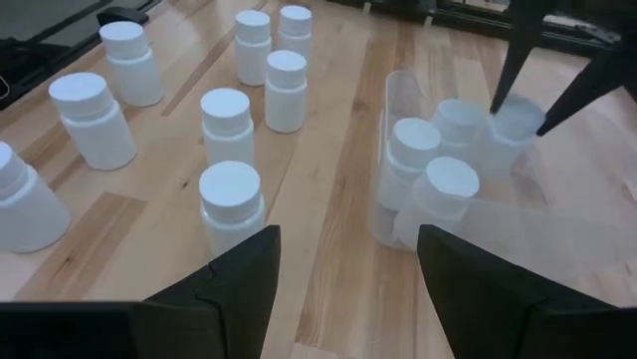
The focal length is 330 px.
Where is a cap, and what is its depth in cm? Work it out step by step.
Position in the image: (122, 35)
Opposite edges: (105, 47), (143, 32)
Apparent size = sqrt((143 - 105)^2 + (47 - 32)^2) = 41 px
Real size: about 3.4 cm
Depth = focal length * real size / apparent size = 330 * 3.4 / 41 = 27.4 cm
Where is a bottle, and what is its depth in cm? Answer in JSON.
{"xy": [92, 116], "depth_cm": 23.4}
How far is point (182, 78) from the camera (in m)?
0.369
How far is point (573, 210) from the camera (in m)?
0.309
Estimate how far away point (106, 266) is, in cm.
22.0
